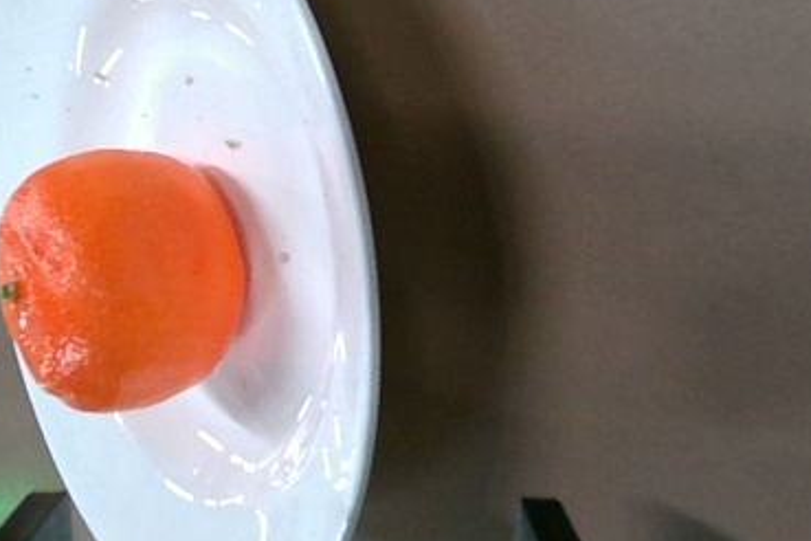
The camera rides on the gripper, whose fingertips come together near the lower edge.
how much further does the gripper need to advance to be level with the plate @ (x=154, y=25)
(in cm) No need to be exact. 11
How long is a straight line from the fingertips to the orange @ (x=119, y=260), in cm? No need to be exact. 9
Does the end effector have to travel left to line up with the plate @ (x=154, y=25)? Yes
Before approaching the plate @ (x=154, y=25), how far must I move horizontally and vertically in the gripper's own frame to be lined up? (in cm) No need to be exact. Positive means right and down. [-5, -11]
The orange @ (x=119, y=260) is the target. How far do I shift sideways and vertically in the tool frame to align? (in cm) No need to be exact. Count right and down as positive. [-5, -4]
